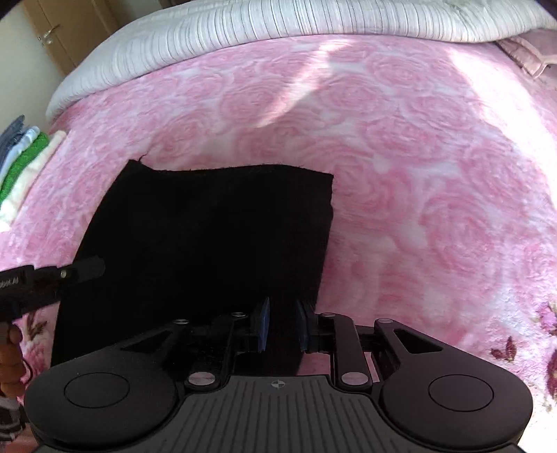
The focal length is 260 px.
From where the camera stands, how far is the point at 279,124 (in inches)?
12.62

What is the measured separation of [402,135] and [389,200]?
0.11 m

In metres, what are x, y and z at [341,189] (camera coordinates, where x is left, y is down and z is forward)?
(-0.062, -0.052, 0.249)

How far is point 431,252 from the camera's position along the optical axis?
0.644ft

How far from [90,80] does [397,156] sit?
34.82 inches

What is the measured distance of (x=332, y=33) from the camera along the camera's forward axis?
0.45 meters

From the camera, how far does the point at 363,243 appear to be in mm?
213

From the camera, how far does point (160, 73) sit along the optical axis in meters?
0.52

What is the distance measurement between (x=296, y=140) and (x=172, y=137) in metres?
0.20

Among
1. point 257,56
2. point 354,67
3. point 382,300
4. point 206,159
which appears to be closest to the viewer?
point 382,300

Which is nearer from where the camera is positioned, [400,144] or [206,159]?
[400,144]

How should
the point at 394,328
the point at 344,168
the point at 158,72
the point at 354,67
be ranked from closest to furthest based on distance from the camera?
1. the point at 394,328
2. the point at 344,168
3. the point at 354,67
4. the point at 158,72

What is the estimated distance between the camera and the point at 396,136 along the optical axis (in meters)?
0.28

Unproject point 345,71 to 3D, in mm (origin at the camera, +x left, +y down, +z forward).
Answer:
(-117, -297, 371)

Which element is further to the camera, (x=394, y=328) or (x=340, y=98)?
(x=340, y=98)

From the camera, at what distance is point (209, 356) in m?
0.07

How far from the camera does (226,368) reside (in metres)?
0.06

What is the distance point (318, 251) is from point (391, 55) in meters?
0.46

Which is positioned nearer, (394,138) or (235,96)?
(394,138)

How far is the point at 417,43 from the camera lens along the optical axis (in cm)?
39.9

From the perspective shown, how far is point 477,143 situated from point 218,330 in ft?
1.19

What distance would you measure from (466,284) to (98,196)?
0.47 metres

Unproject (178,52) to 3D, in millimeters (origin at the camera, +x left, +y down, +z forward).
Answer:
(258, -488, 499)
